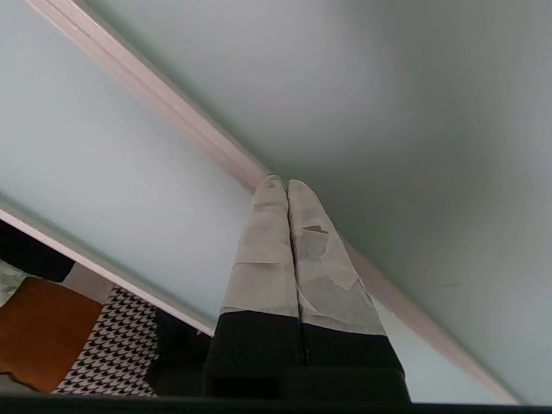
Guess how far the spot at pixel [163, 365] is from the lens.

719 mm

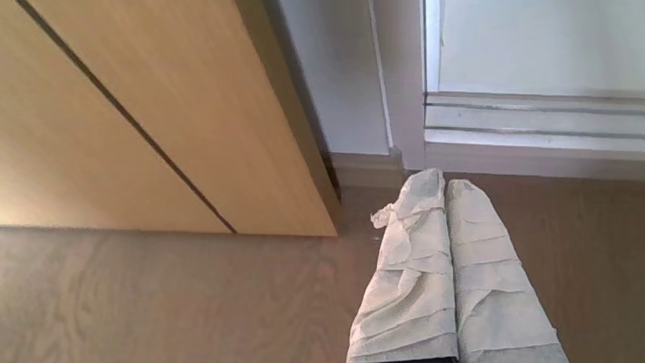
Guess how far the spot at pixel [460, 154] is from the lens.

720 mm

